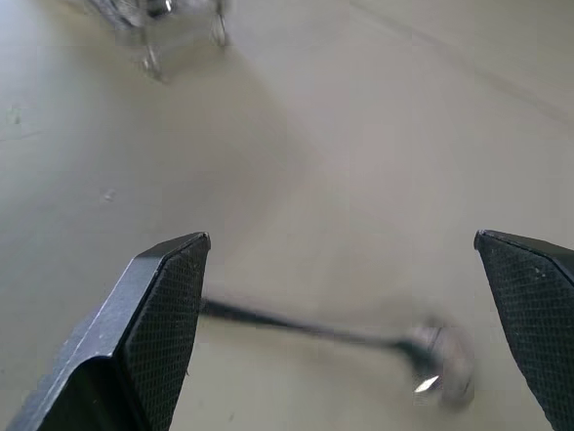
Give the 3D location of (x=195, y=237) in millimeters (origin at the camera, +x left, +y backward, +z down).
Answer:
(23, -96, 6)

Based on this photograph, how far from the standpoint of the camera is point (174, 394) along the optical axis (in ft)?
0.24

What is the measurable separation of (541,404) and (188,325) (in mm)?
74

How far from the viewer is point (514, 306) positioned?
0.09 m

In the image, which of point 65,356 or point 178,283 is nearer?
point 65,356

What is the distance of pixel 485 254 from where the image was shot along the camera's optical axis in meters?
0.10

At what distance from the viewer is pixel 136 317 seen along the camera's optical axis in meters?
0.06

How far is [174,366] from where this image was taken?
0.246 ft

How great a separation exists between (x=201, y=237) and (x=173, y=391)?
0.04 m

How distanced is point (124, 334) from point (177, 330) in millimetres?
18

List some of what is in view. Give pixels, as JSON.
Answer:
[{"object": "spoon", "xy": [334, 332]}]

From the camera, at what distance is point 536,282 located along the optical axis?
79mm

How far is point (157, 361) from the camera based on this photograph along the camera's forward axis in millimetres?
68

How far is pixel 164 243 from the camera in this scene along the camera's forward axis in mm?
92

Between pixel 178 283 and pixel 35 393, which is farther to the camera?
pixel 178 283

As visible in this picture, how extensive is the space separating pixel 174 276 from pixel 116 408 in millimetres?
26

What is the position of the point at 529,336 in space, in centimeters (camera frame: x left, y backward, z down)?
(-5.1, -8.1, 2.6)
